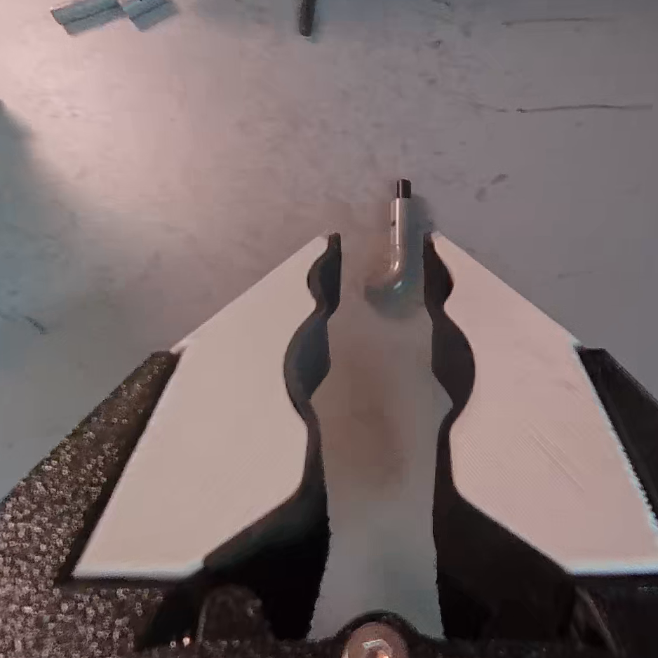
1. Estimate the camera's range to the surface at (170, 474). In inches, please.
3.1
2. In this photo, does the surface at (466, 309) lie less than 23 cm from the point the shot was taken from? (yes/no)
yes
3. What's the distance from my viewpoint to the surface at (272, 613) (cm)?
15.2
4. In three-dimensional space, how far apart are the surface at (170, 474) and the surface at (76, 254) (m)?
0.142
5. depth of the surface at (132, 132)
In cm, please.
20.8
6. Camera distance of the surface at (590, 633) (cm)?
6.1
